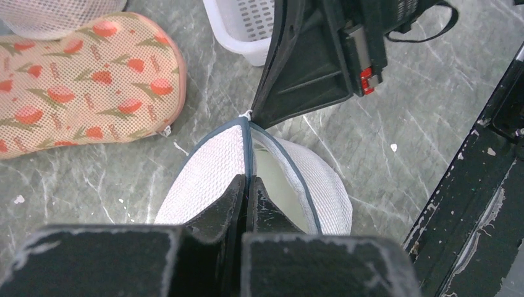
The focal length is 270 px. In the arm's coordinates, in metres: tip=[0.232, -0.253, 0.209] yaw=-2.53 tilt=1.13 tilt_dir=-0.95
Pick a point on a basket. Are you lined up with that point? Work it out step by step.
Basket: pixel (241, 18)
Spot straight below the gripper: (258, 201)
Error right in the image ≈ -0.030 m
Error up in the image ≈ 0.266 m
Image right, in the arm's axes = (cos(yaw), sin(yaw)) = (cos(-2.53), sin(-2.53)) = (-0.819, -0.574)
Image up, in the arm's axes = (-sin(yaw), cos(yaw)) = (0.574, -0.819)
Move = error right * image right + error up * image up = -0.030 * (-0.819, -0.574) + 0.266 * (0.574, -0.819) = (0.177, -0.201) m
New position = tip + move = (0.232, -0.253) + (0.177, -0.201) = (0.409, -0.454) m
Distance to move = sqrt(0.177^2 + (-0.201)^2) = 0.268 m
Lined up (within 0.02 m)? 0.268 >= 0.02, so no
